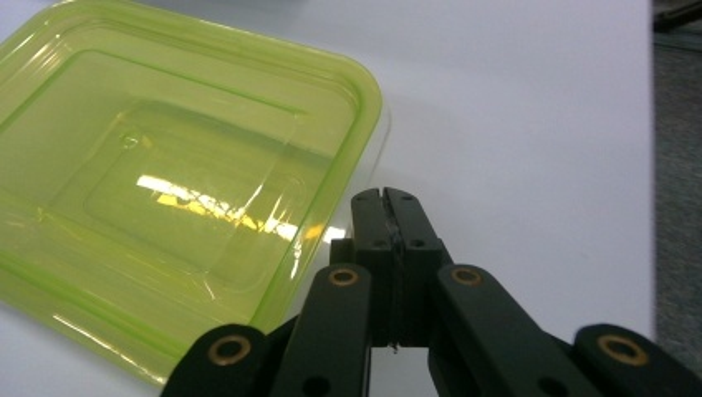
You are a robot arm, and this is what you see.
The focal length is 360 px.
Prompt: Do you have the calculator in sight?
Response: No.

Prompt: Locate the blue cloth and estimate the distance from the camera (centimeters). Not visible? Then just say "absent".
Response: absent

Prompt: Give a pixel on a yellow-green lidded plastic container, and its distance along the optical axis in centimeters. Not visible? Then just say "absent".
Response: (168, 189), 17.3cm

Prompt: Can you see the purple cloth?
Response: No.

